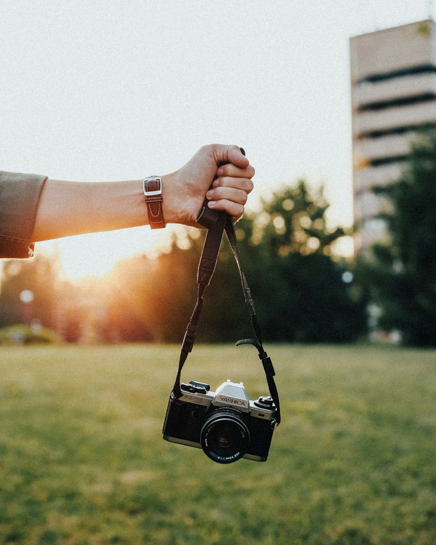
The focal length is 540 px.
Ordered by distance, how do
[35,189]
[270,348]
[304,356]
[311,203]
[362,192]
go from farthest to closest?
[362,192]
[311,203]
[270,348]
[304,356]
[35,189]

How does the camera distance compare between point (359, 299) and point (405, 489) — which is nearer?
point (405, 489)

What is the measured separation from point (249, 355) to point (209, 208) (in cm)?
1547

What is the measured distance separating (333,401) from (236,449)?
8.62 m

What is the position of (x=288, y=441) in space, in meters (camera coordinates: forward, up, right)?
(7.62, -2.40, 1.01)

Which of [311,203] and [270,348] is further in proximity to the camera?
[311,203]

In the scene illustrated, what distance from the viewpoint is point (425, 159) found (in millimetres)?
27344

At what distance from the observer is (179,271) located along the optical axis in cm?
2730

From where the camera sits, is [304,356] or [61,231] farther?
[304,356]

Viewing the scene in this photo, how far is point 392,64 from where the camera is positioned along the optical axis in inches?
2393

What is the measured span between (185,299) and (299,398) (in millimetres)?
16635

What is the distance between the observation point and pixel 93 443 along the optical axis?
7422 millimetres

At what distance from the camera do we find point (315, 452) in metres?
7.22

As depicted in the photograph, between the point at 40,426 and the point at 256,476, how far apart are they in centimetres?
346

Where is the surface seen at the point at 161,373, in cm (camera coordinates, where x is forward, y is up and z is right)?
(1231, -232, -129)

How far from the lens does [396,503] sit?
221 inches

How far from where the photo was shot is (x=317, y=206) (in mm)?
39000

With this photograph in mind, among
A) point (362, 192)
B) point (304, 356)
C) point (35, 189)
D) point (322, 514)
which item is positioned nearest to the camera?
point (35, 189)

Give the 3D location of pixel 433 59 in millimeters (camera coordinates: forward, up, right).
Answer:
(59594, 23616, 23858)

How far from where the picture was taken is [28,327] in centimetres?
3484

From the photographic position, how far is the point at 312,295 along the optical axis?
33.6 meters

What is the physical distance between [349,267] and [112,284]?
14.9 m

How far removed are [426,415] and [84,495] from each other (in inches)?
224
